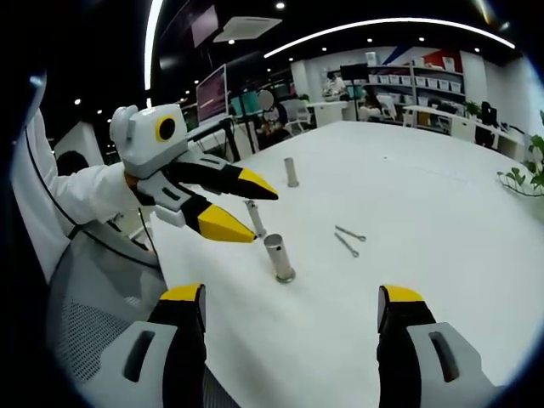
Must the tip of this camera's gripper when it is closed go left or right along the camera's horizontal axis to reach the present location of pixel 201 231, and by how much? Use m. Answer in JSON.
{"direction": "left", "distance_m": 0.071}

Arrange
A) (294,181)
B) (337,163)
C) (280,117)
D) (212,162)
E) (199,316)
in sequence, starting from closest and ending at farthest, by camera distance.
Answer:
1. (199,316)
2. (212,162)
3. (294,181)
4. (337,163)
5. (280,117)

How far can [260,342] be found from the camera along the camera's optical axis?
147 millimetres

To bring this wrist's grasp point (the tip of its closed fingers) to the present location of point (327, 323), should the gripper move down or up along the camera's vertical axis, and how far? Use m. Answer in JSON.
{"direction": "down", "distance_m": 0.054}

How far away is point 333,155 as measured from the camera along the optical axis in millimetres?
528

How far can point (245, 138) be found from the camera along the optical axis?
6.541 feet

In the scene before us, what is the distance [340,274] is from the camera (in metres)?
0.199

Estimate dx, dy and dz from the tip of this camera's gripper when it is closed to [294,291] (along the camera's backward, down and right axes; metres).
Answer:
(-0.069, 0.034, 0.009)

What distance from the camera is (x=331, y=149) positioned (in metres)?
0.584

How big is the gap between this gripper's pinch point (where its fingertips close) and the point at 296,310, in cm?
6.8

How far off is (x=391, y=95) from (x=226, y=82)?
4896 millimetres

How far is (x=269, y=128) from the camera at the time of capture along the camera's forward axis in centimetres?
227.0

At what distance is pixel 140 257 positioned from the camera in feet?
0.825

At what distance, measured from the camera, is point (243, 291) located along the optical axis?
206 millimetres

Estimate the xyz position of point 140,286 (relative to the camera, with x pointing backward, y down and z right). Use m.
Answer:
(-0.205, 0.125, -0.231)

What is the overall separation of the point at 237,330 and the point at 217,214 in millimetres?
130

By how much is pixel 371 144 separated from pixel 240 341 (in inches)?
26.44

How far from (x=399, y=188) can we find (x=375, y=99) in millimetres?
4550

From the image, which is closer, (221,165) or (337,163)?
(221,165)

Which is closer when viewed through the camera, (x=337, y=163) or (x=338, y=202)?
(x=338, y=202)

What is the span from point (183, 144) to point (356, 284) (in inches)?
10.07

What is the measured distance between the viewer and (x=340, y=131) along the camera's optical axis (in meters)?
0.799

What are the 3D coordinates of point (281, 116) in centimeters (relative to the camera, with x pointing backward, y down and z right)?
(-223.0, -124.3, -1.5)

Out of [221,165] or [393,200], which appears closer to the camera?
[221,165]

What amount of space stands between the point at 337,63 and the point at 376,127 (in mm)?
5163

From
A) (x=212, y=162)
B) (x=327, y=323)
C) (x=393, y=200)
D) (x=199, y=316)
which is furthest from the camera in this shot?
(x=393, y=200)

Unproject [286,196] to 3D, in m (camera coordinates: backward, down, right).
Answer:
(-0.374, -0.025, 0.008)
